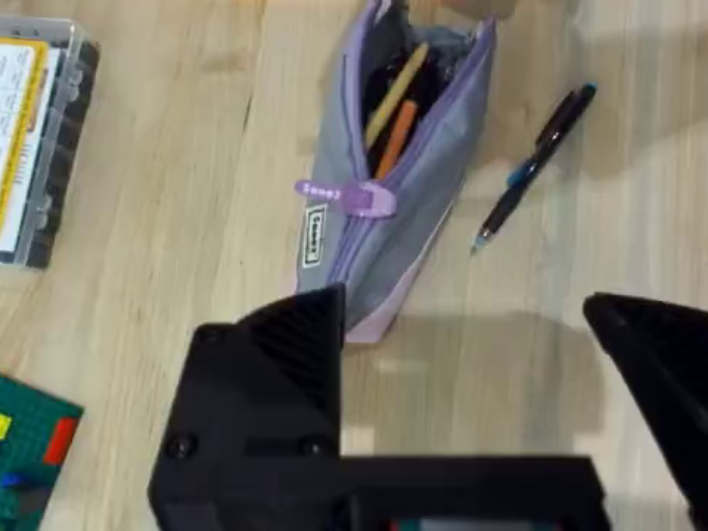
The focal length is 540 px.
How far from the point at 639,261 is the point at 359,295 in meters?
0.20

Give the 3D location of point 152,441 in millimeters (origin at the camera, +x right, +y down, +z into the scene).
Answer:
(-145, 127, 384)

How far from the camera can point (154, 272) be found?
407mm

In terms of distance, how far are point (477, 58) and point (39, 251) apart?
343mm

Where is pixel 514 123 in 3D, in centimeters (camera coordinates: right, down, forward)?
(11.7, -10.4, 39.5)

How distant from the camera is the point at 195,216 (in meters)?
0.41

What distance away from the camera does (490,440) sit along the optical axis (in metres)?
0.36

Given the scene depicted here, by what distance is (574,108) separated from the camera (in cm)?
38.3

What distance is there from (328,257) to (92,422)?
22.5cm

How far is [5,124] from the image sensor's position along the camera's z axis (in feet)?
1.33

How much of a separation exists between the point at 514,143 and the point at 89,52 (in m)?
0.34

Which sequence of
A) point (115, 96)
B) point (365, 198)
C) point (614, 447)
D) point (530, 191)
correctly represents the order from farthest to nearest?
point (115, 96), point (530, 191), point (614, 447), point (365, 198)

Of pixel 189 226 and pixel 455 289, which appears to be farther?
pixel 189 226

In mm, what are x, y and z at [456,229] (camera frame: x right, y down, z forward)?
(73, -26, 386)

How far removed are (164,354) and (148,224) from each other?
10.2cm

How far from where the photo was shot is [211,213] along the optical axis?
0.41m

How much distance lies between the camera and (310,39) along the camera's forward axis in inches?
16.82

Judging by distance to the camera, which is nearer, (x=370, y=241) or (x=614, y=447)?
(x=370, y=241)

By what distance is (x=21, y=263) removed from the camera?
392 millimetres

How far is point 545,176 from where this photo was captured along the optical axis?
1.264ft

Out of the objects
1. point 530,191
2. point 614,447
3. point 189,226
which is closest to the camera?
point 614,447

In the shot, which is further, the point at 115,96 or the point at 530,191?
the point at 115,96

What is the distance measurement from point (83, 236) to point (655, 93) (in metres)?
0.44
